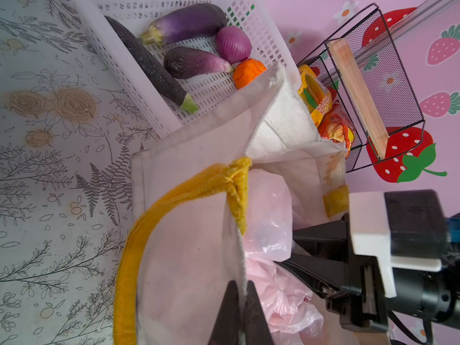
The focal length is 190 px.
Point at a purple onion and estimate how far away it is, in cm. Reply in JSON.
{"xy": [233, 41], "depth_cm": 36.4}
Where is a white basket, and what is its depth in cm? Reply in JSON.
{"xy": [136, 11], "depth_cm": 28.7}
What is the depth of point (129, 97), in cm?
28.7
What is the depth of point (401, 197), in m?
0.128
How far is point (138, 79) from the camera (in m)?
0.209
